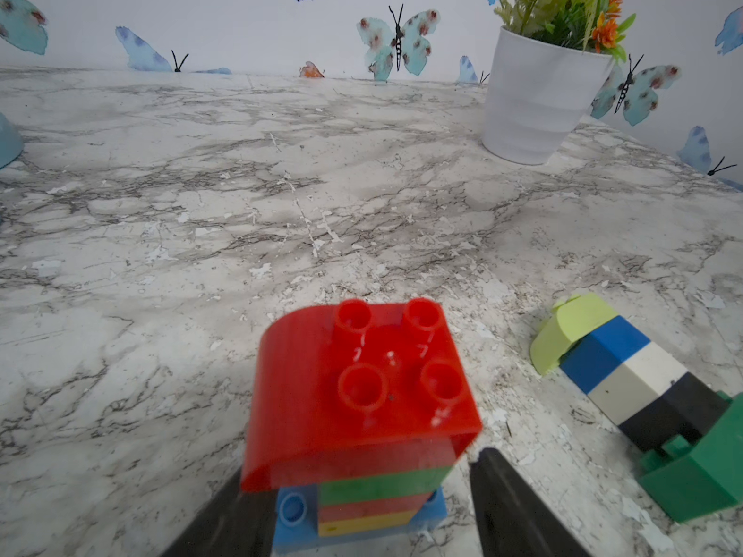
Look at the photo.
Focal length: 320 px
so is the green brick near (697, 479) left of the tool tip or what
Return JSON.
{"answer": false}
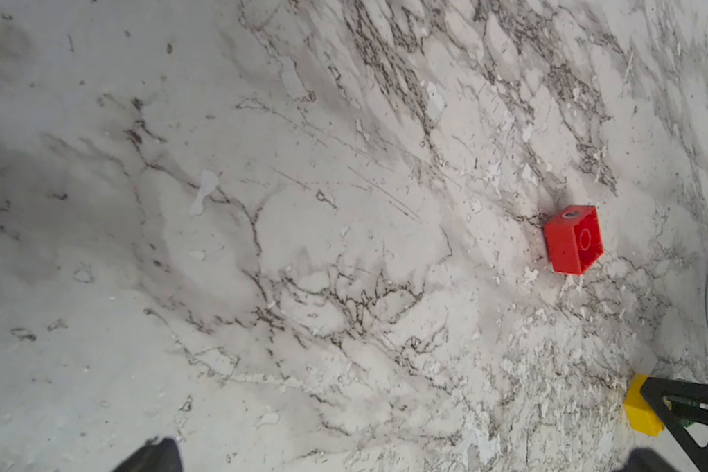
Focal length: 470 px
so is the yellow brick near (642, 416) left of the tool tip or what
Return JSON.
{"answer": false}
